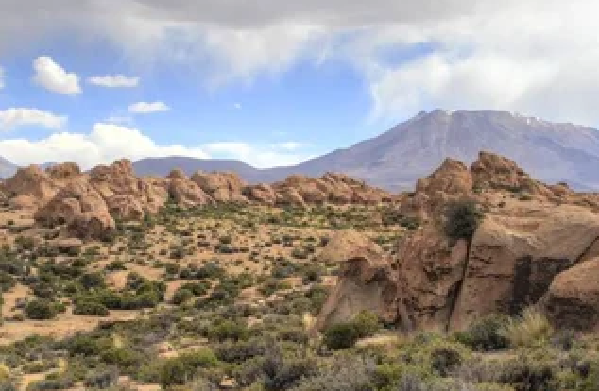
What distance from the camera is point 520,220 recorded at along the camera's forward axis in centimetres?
1986

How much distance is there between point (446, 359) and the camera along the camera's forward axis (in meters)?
14.5

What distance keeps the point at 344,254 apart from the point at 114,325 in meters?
9.82

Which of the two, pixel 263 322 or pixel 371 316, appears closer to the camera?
pixel 371 316

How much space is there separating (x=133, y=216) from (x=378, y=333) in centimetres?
4200

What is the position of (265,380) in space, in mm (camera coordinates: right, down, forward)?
(-608, 3312, 14307)

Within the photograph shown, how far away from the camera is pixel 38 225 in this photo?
55.0 meters

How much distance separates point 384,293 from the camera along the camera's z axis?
2204cm

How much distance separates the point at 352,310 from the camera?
70.7 feet

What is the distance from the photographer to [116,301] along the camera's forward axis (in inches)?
1383

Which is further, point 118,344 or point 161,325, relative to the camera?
point 161,325

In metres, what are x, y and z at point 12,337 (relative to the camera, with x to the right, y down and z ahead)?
(-10.07, 4.97, 28.10)

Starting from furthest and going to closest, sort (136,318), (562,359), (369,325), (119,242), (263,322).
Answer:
(119,242)
(136,318)
(263,322)
(369,325)
(562,359)

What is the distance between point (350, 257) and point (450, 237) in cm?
364

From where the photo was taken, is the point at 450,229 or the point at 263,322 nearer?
the point at 450,229

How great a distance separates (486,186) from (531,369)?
61.4m

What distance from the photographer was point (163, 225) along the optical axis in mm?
58394

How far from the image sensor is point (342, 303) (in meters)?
21.8

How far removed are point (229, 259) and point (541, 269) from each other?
29180mm

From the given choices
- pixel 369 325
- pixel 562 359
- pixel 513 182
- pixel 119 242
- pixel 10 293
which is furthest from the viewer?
pixel 513 182

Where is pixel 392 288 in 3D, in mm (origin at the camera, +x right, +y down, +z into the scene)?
(2531, 2538, 22085)

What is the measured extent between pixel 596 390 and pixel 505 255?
8.50 meters

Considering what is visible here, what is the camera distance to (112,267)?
43.6m
